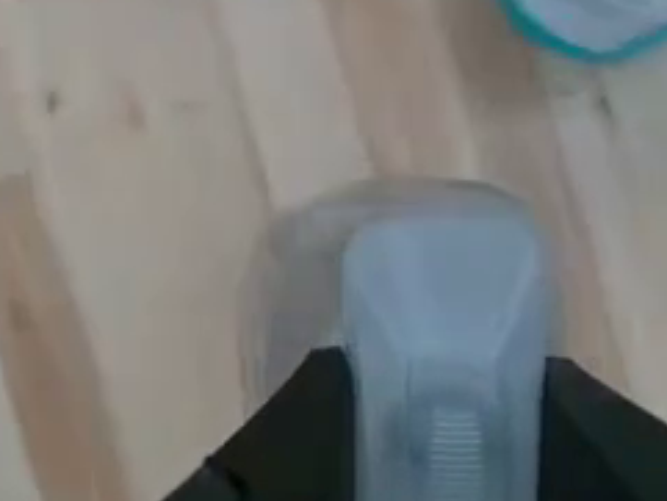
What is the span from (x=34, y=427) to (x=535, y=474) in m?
0.335

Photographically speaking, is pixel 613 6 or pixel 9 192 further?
pixel 9 192

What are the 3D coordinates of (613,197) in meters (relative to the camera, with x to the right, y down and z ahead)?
(0.120, -0.022, 0.381)

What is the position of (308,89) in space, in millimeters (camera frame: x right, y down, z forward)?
(-10, -68, 382)

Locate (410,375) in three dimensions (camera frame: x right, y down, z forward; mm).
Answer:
(9, 14, 100)

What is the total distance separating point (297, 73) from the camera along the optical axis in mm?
382

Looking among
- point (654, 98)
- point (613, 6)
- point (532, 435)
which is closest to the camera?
point (532, 435)

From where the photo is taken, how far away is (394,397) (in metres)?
0.100

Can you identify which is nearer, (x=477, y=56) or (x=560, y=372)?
(x=560, y=372)

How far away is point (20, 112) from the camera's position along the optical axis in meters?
0.385

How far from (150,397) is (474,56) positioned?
20.1 centimetres

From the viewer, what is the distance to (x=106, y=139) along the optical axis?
385 millimetres

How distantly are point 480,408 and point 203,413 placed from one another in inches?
11.96

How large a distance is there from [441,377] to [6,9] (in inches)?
13.43

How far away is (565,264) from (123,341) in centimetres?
19.3

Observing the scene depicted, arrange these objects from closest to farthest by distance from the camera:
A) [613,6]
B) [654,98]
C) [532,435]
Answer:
[532,435] < [613,6] < [654,98]

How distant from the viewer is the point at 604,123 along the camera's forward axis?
380 mm

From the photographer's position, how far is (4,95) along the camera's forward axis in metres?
0.385

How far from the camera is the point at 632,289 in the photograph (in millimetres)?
383

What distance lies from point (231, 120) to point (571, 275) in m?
0.160

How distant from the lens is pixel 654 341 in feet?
1.260

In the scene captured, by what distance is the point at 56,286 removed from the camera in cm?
38.9

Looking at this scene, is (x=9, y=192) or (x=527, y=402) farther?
(x=9, y=192)
